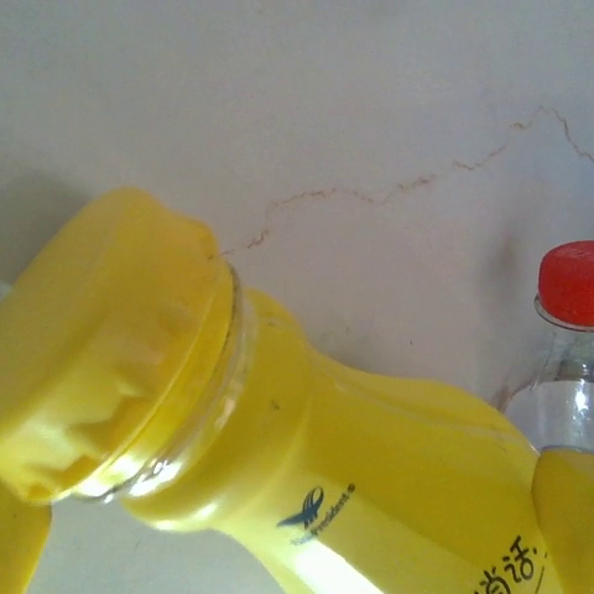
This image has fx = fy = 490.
Question: Does nudging the red-capped bottle at pixel (585, 395) toward the right edge of the picture mean closing in on the yellow bottle at pixel (332, 473) sideways?
(a) no (b) yes
Answer: a

Question: Counting pixel columns from the left edge, does the red-capped bottle at pixel (585, 395) come before the middle column?
(a) yes (b) no
Answer: b

Question: If the only one of the red-capped bottle at pixel (585, 395) and the yellow bottle at pixel (332, 473) left unmoved is the one nearest the lens, is the red-capped bottle at pixel (585, 395) left unmoved?
(a) no (b) yes
Answer: a

Question: Suppose scene points in front of the lens get negative z values. Which object's z is the maximum of the two, the red-capped bottle at pixel (585, 395) or the yellow bottle at pixel (332, 473)?
(a) the yellow bottle (b) the red-capped bottle
Answer: a

